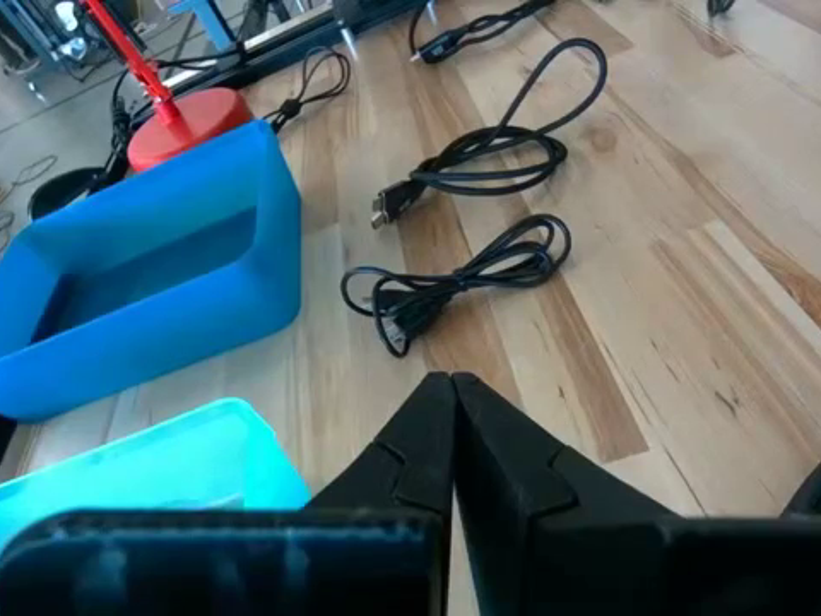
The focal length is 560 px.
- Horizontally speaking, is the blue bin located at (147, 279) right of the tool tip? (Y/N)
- N
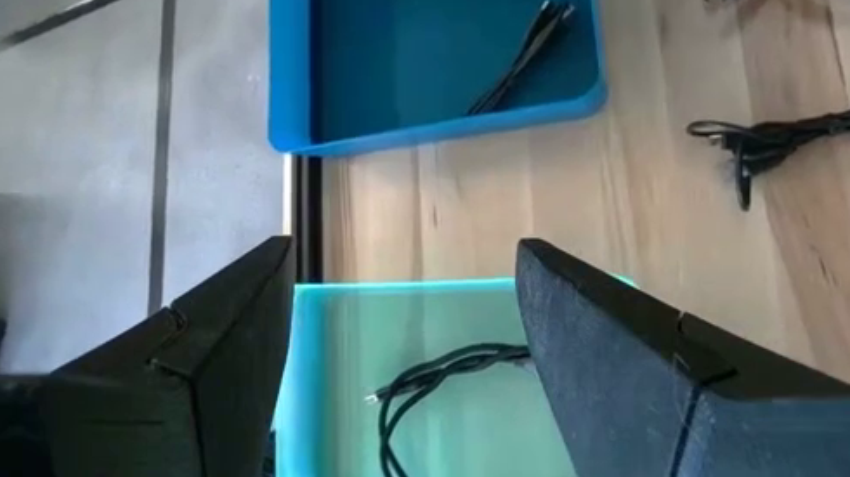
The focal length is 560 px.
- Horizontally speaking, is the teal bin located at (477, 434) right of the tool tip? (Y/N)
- Y
